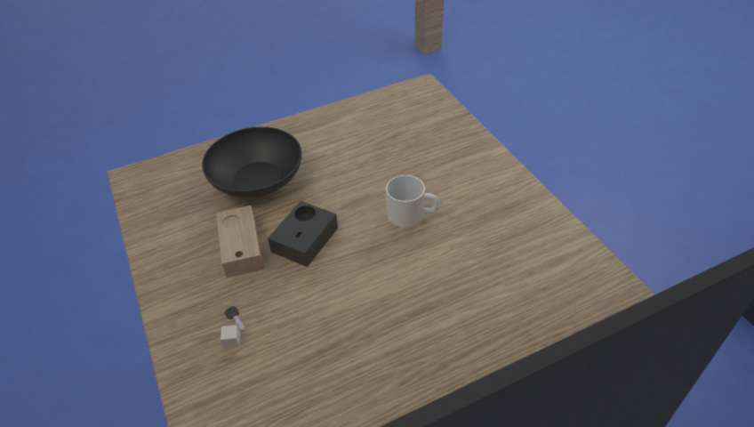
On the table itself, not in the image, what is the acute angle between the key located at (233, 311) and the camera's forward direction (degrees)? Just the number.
33
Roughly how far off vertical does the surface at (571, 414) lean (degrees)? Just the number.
0
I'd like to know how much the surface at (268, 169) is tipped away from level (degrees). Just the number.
0
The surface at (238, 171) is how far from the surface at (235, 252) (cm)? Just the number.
26.0
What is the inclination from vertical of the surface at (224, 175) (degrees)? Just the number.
56
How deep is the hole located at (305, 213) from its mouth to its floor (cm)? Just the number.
1.9
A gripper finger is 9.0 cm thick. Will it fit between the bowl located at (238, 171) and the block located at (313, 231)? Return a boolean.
False
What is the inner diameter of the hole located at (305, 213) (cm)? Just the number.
4.0
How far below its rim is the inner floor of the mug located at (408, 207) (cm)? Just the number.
6.2
